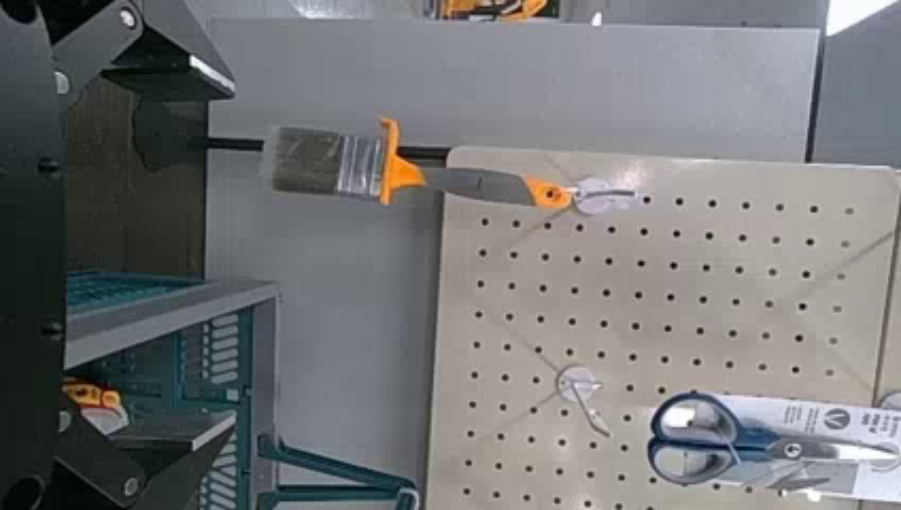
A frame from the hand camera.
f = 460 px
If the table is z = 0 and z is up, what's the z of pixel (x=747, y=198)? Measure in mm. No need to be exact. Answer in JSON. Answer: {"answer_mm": 28}
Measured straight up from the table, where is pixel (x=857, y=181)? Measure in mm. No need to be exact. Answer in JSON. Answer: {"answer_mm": 27}
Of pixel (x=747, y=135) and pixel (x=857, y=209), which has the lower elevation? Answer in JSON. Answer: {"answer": "pixel (x=747, y=135)"}
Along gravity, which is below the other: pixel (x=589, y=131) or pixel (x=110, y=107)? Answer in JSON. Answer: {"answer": "pixel (x=589, y=131)"}
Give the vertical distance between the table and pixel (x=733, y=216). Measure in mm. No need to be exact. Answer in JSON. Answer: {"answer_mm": 28}
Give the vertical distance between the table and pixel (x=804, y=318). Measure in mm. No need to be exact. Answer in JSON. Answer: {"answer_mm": 29}
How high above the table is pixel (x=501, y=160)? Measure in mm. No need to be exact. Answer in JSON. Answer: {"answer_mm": 27}
